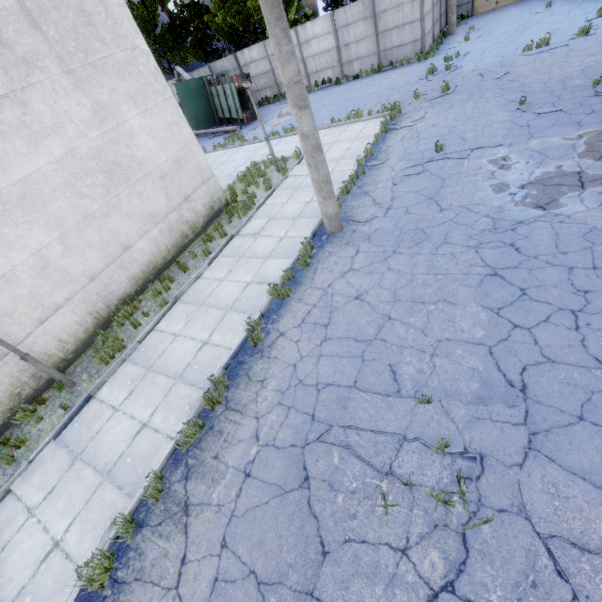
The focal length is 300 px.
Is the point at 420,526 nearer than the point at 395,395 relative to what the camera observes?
Yes

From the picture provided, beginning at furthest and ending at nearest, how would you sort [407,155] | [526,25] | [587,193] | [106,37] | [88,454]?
[526,25], [407,155], [106,37], [587,193], [88,454]

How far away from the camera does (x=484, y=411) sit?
4094 millimetres

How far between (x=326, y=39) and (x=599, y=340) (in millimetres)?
24836

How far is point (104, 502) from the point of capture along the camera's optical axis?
16.5 ft

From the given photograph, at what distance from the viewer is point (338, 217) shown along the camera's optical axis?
8.09m

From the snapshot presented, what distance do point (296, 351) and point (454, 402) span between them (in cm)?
285

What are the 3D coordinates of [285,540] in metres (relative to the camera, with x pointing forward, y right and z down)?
(3.88, -0.20, 3.08)

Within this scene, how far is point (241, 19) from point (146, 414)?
94.9 feet

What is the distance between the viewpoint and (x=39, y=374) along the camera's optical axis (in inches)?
295

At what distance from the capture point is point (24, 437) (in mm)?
6711

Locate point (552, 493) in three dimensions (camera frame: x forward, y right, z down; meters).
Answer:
(3.36, 2.81, 2.15)

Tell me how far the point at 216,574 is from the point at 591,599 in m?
3.99

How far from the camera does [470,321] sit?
5.20 m

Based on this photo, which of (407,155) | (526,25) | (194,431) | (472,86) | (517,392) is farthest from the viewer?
(526,25)

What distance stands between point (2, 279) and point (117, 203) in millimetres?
3296

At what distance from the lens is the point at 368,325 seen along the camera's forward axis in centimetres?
583

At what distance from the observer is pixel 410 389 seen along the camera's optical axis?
15.4 feet

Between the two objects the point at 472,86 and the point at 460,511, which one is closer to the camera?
the point at 460,511

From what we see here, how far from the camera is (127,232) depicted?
29.3 feet

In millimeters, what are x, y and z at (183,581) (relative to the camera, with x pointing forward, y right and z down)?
(3916, -1524, 3653)

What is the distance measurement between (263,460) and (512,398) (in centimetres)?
372

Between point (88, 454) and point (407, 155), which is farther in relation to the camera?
point (407, 155)
